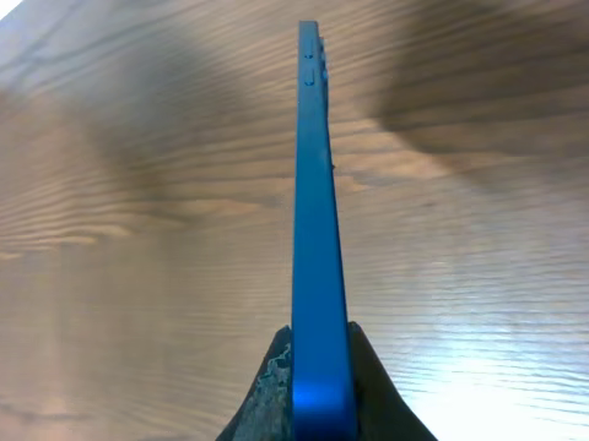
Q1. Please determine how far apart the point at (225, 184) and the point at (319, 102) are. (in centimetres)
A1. Approximately 23.1 cm

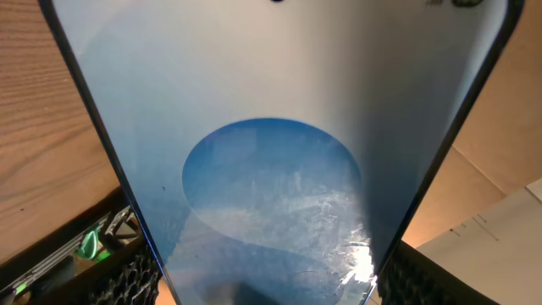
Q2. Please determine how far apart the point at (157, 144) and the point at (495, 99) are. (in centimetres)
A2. Approximately 93.8 cm

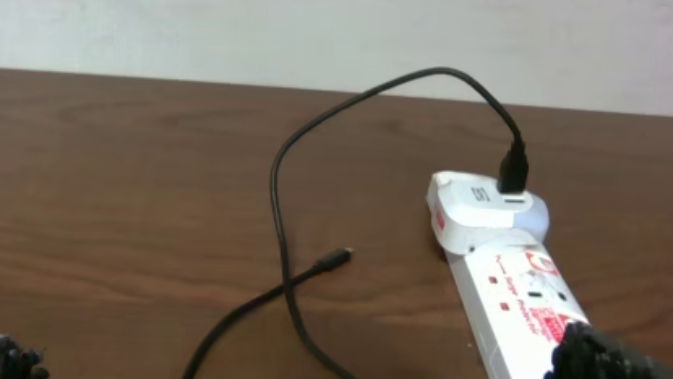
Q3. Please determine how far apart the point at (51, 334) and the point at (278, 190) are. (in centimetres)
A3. Approximately 21.0 cm

